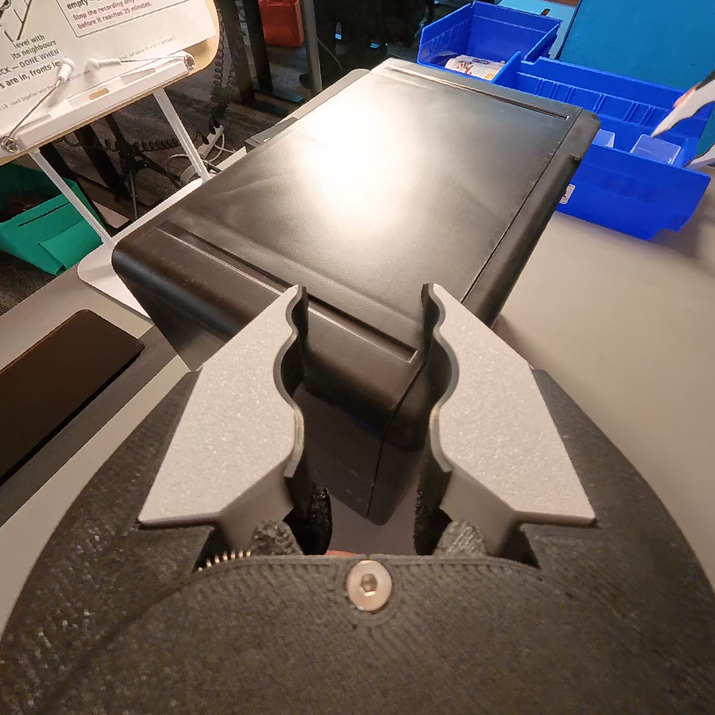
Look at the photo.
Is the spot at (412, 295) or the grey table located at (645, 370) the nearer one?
spot at (412, 295)
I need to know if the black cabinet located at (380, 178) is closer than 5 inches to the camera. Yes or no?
no
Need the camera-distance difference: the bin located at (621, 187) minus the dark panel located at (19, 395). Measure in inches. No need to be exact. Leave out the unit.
3
